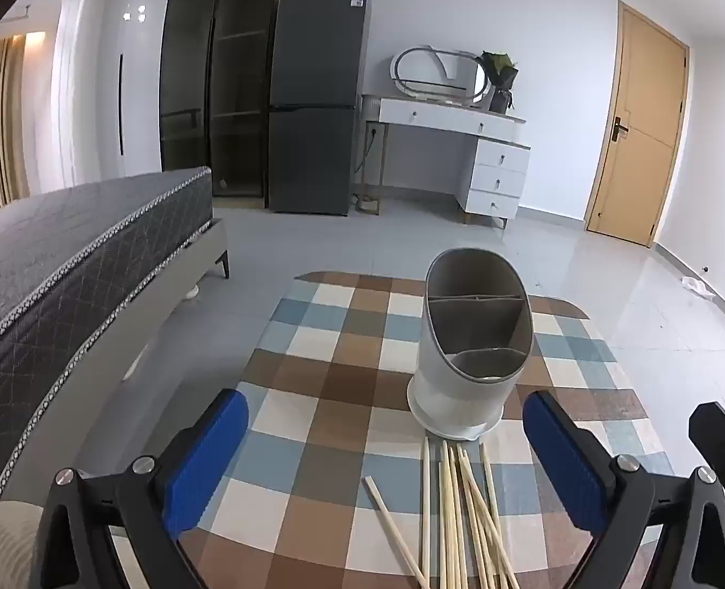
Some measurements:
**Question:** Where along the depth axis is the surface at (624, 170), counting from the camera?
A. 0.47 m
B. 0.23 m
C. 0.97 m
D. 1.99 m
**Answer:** D.

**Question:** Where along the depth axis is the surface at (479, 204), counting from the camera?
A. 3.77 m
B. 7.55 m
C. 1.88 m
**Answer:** C.

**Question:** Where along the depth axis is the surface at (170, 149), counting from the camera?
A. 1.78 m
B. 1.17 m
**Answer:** A.

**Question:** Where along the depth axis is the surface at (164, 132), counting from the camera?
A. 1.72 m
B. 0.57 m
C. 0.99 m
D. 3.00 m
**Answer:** A.

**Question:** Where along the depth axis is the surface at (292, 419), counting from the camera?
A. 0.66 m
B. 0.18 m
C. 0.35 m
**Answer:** C.

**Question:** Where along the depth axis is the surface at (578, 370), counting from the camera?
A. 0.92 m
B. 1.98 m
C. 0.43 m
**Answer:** C.

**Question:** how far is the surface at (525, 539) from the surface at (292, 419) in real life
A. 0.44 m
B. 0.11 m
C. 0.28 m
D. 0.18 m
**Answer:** C.

